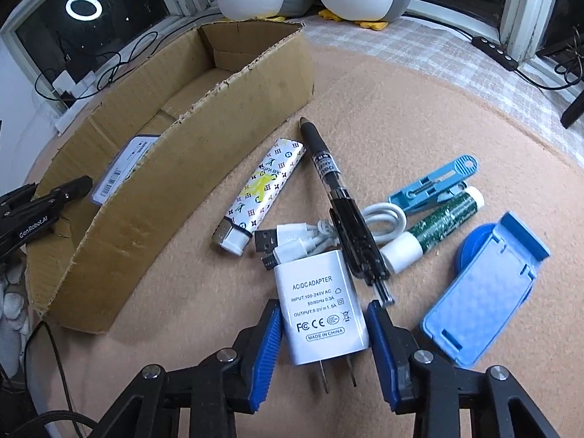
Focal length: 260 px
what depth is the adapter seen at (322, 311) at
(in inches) Around 4.1 in.
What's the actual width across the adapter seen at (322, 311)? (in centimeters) About 3.2 cm, judging by the image.
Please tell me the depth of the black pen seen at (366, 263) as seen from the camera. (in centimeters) I'd say 11.0 cm.
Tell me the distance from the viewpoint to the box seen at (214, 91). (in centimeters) 10.9 cm from the camera.
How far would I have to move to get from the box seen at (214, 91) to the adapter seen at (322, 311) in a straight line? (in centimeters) About 12.0 cm.
